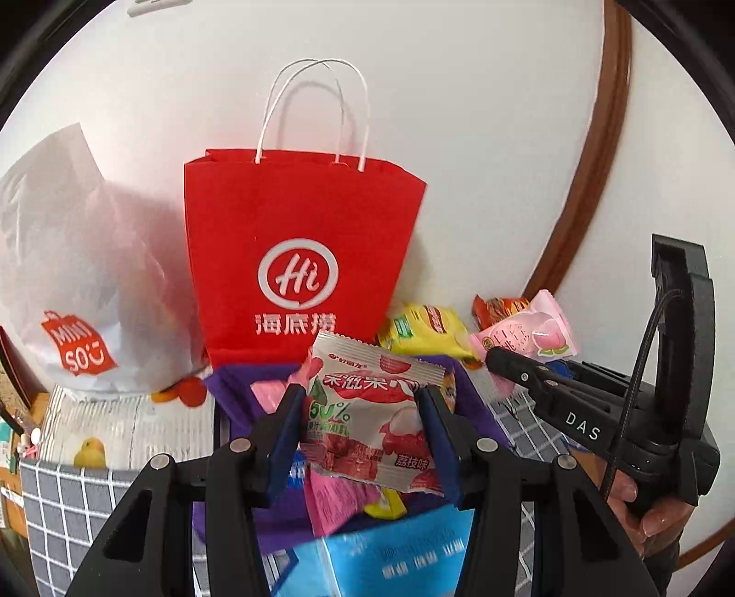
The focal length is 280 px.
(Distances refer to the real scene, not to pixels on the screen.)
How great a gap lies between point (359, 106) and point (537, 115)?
0.33 m

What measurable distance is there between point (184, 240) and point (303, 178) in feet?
0.66

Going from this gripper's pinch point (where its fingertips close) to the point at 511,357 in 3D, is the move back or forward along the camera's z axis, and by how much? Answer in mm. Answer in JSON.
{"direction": "forward", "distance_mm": 36}

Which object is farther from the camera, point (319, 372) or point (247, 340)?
point (247, 340)

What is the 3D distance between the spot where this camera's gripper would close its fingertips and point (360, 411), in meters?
0.03

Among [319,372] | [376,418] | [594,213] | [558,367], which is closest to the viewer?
[376,418]

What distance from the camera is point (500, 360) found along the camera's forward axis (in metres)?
0.17

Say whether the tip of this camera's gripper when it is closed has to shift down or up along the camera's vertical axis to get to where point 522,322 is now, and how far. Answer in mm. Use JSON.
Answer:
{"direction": "up", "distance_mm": 32}

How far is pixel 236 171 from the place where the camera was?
19.6 cm

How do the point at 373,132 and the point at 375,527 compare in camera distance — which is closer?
the point at 375,527

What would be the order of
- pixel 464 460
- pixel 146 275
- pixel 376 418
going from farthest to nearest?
pixel 146 275 > pixel 376 418 > pixel 464 460

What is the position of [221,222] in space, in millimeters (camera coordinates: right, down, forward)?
(-126, -87, 221)

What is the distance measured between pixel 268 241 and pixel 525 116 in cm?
46.3

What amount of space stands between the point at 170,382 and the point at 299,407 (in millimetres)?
302

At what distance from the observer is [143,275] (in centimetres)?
22.9

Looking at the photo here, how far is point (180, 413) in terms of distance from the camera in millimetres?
281

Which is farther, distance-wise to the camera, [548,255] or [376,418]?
[548,255]

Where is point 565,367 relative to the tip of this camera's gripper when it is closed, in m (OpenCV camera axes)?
(0.145, 0.000, 0.030)

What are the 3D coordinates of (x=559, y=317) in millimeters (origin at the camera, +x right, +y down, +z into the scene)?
(139, -1, 164)

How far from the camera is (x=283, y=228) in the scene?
9.71 inches

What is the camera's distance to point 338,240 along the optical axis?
0.27 m

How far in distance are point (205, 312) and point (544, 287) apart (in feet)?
2.29

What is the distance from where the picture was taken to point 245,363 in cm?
33.0

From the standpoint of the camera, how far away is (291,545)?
18.6 cm

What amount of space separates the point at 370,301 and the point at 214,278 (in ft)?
0.58

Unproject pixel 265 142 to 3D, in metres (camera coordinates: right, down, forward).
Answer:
(-0.114, -0.209, 0.272)

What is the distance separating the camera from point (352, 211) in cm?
25.3
